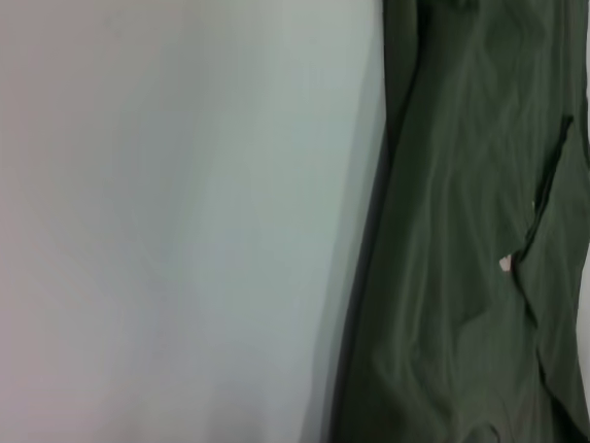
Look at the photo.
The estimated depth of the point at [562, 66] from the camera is 48.7 centimeters.
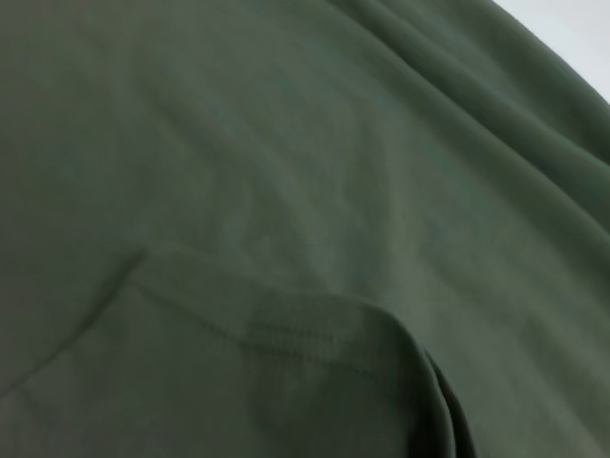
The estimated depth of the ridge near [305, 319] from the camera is 25.4 centimeters.
